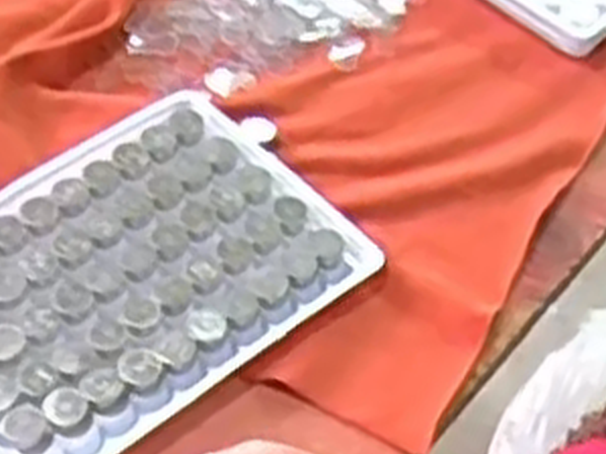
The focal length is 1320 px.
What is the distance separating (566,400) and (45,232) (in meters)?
0.529

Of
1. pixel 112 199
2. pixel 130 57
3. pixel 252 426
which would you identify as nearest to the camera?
pixel 252 426

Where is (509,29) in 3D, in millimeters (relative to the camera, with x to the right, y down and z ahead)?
(74, -71, 477)

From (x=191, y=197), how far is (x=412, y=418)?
96 mm

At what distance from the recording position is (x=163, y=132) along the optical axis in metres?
0.417

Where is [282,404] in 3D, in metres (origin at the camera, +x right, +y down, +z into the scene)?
(-0.006, 0.049, 0.366)

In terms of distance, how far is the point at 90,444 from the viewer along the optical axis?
0.351 meters

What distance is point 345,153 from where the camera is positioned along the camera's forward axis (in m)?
0.427

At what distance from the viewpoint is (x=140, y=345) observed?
365mm

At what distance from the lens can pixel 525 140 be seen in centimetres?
43.6

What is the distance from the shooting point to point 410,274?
39.6cm

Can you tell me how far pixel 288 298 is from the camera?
1.256 feet

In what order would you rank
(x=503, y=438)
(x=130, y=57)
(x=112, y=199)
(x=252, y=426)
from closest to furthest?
1. (x=252, y=426)
2. (x=112, y=199)
3. (x=130, y=57)
4. (x=503, y=438)

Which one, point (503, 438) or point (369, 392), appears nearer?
point (369, 392)

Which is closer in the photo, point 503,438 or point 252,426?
point 252,426

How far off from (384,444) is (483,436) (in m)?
0.622

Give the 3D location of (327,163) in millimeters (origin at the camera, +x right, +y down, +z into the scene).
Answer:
(8, -20, 422)

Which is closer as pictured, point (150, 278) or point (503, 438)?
point (150, 278)

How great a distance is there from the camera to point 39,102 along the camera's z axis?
43.0cm

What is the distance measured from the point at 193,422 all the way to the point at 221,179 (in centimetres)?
8.2

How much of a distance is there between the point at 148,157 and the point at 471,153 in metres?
0.105

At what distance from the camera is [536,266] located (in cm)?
40.7

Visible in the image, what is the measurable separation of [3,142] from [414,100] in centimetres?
13.8
